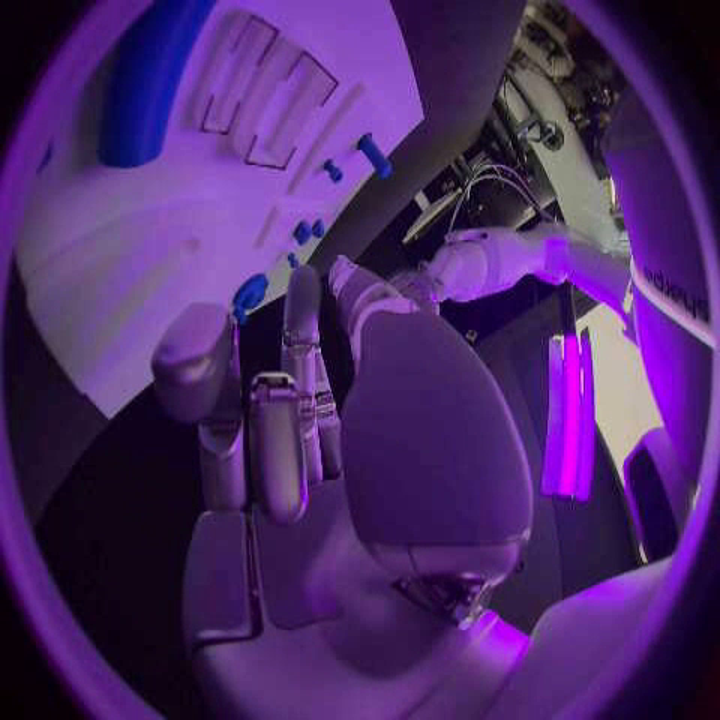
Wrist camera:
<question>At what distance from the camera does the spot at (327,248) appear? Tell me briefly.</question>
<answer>16.4 inches from the camera.</answer>
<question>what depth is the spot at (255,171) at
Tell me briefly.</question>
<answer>Maybe 4.7 inches.</answer>
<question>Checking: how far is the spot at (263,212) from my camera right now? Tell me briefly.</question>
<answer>6.5 inches, roughly.</answer>
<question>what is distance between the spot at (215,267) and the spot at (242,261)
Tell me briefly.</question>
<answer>approx 1.6 inches</answer>
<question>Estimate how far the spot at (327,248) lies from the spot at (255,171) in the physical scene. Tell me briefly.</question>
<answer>About 12.2 inches.</answer>
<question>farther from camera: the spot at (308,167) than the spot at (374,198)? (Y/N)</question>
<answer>N</answer>
